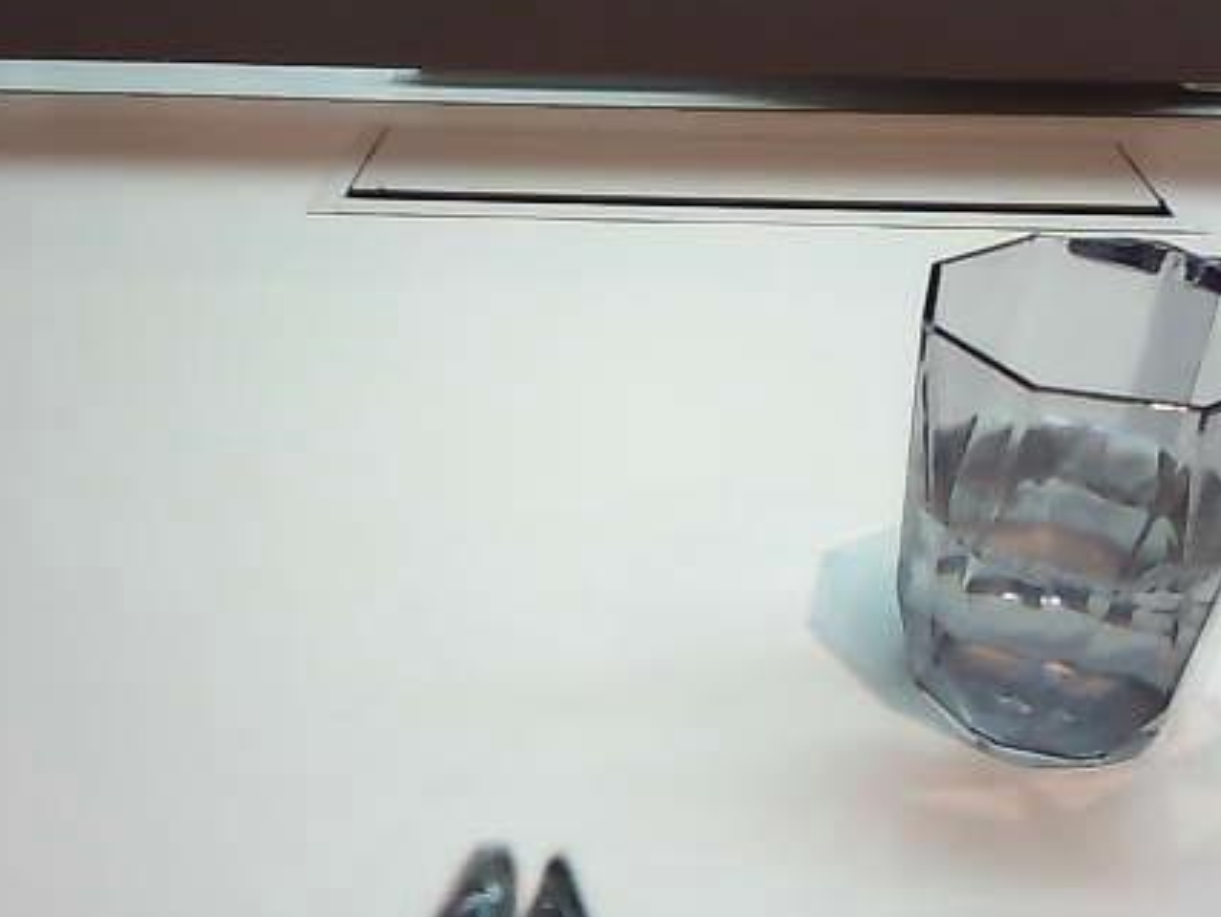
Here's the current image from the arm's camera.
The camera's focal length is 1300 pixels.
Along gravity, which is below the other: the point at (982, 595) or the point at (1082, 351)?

point at (982, 595)

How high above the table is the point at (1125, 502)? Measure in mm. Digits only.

77

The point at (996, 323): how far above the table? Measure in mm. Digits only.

86

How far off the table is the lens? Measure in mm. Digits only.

234

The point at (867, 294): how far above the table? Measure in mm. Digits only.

0

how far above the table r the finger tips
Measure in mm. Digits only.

153

